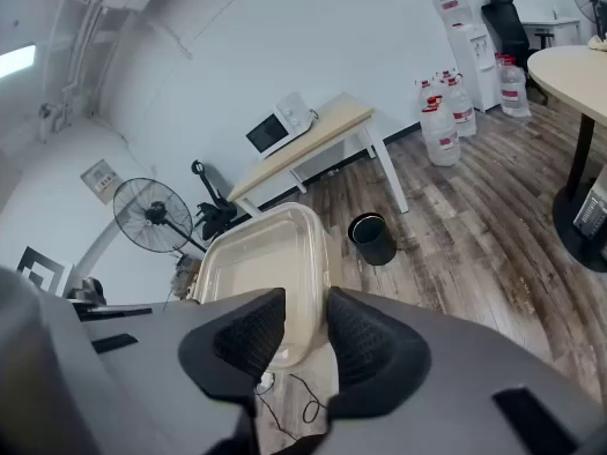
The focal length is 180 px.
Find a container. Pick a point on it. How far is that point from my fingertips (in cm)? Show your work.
Where the fingertips would meet: pixel (294, 285), depth ≈ 10.7 cm
Container: pixel (369, 233), depth ≈ 116.5 cm
Forward = object depth - fingertip depth = 116.5 - 10.7 = 105.8 cm
Right of the fingertips ≈ 44.3 cm
Down from the fingertips ≈ 16.4 cm
Total distance = √(forward² + right² + down²) = √(105.8² + 44.3² + 16.4²) = 115.9 cm
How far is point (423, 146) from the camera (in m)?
1.595
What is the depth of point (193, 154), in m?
2.231
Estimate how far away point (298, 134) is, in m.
1.141
